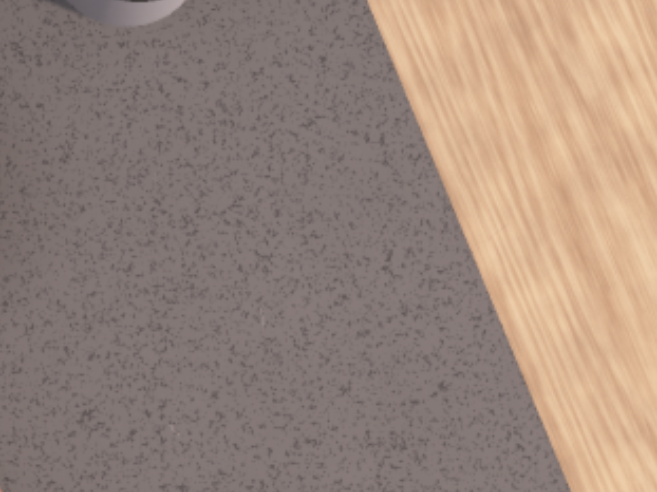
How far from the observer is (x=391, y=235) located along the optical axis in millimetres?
830

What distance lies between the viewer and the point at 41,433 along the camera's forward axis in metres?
0.794

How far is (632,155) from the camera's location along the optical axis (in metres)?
1.572

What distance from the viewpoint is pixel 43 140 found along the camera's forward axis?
807 millimetres

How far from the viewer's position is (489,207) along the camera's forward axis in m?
1.546

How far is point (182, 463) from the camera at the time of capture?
2.635 feet
